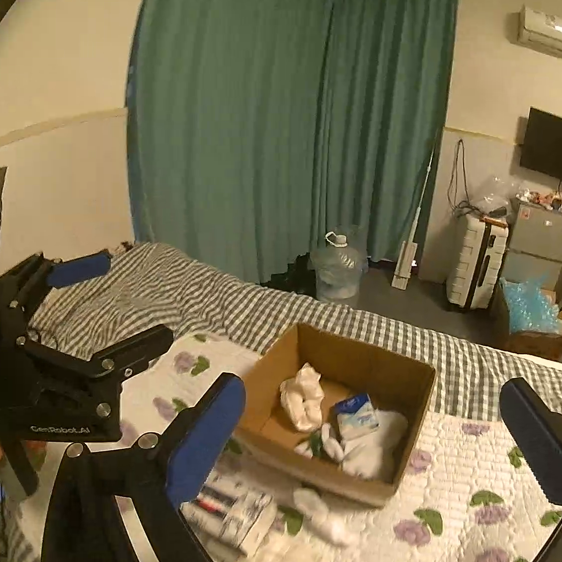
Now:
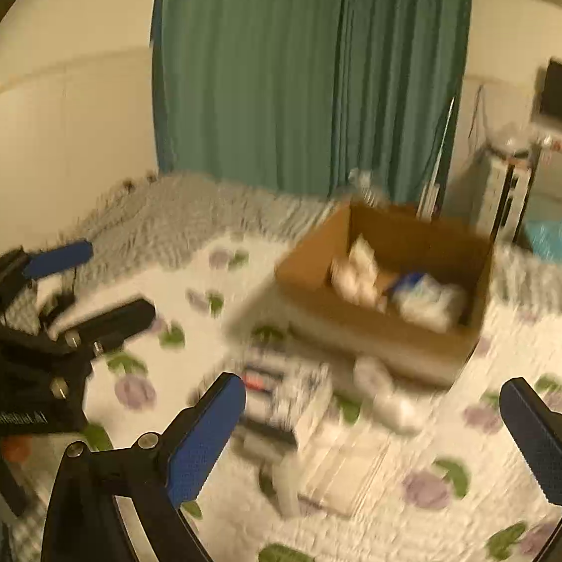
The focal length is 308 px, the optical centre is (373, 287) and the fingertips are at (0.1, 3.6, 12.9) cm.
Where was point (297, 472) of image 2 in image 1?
out of view
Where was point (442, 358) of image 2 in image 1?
[372, 491]
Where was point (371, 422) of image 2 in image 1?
[311, 534]
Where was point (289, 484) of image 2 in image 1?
out of view
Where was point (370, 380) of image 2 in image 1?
[307, 505]
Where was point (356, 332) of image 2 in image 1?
[296, 467]
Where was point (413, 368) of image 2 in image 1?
[347, 495]
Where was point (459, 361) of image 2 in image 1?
[387, 494]
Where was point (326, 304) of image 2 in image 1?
[269, 447]
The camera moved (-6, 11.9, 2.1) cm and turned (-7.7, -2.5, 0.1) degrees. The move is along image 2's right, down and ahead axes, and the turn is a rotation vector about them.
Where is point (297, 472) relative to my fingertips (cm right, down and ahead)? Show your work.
Match in image 1: out of view, so can't triangulate
Depth by eye ≈ 22.4 cm
Right of the camera ≈ -6.6 cm
Down from the camera ≈ 15.9 cm
Offset = (right, down, depth) − fingertips = (-6.6, 15.9, 22.4) − (0.1, 3.6, 12.9) = (-6.7, 12.3, 9.5) cm
Between the fingers? no
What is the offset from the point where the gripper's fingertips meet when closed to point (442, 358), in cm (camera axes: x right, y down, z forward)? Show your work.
Match in image 1: (372, 491)
Lens distortion: too large to triangulate
Depth by eye ≈ 29.2 cm
Right of the camera ≈ 6.8 cm
Down from the camera ≈ 6.9 cm
Offset = (right, down, depth) − fingertips = (6.8, 6.9, 29.2) − (0.1, 3.6, 12.9) = (6.7, 3.3, 16.3) cm
Between the fingers? no
